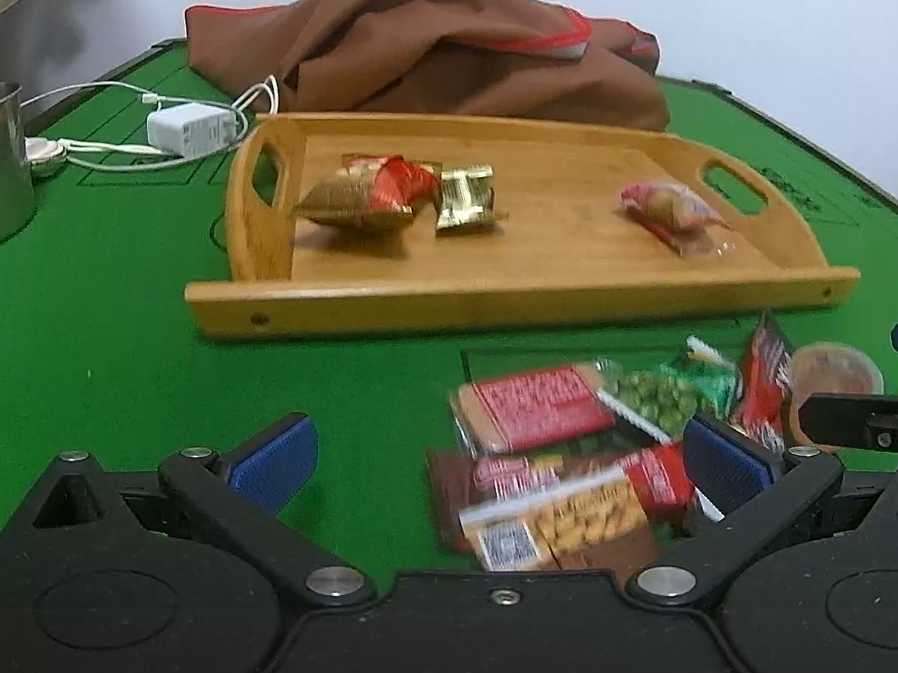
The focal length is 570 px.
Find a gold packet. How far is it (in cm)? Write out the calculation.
Pixel: (464, 197)
Opposite edges: (440, 199), (494, 196)
Size in pixels = √((494 − 440)² + (199 − 196)²) = 54 px
Real size ≈ 3.2 cm
Distance from the camera = focal length × real size ÷ size in pixels = 570 × 3.2 ÷ 54 = 33.8 cm
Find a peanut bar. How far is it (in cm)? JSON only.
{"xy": [569, 515], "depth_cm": 15.9}
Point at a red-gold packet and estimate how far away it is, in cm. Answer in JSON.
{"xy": [368, 194], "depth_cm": 27.0}
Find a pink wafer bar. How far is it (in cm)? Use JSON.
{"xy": [534, 409], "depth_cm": 21.1}
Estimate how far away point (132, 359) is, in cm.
20.5
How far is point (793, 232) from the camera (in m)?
0.35
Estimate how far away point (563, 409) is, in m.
0.21
